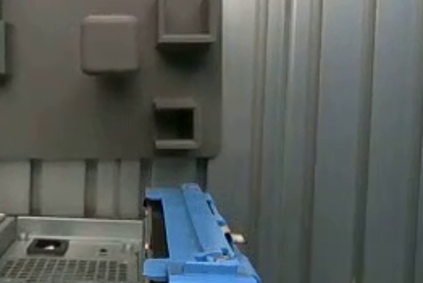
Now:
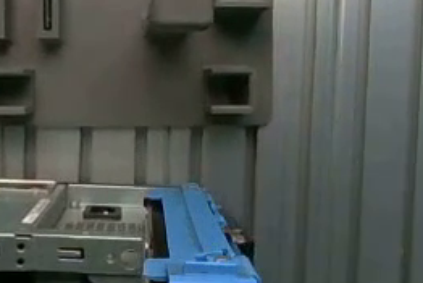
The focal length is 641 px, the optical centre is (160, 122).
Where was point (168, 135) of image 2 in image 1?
[118, 166]
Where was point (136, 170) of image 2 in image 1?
[86, 201]
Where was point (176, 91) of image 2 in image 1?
[125, 123]
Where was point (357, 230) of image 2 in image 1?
[308, 260]
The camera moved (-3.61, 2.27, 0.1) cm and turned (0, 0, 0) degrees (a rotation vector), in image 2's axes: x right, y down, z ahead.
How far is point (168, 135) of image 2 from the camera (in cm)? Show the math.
Same point in image 1: (118, 166)
Lens distortion: small
Without the rotation = (118, 166) rotated by (0, 0, 0) degrees = (118, 166)
Parallax in x = 118 - 168 = -50 px
Pixels from centre = 118 - 160 = -42 px
Depth = (focal length * move right - pixels from centre * move ahead) / parallax = (641 * (-3.61) - (-42) * 0.1) / (-50) = (-2314.01 - (-4.2)) / (-50) = -2309.81 / (-50) = 46.2 cm
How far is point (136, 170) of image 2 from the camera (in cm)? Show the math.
Same point in image 1: (86, 201)
Lens distortion: small
Without the rotation = (86, 201) rotated by (0, 0, 0) degrees = (86, 201)
Parallax in x = 86 - 136 = -50 px
Pixels from centre = 86 - 160 = -74 px
Depth = (focal length * move right - pixels from centre * move ahead) / parallax = (641 * (-3.61) - (-74) * 0.1) / (-50) = (-2314.01 - (-7.4)) / (-50) = -2306.61 / (-50) = 46.1 cm
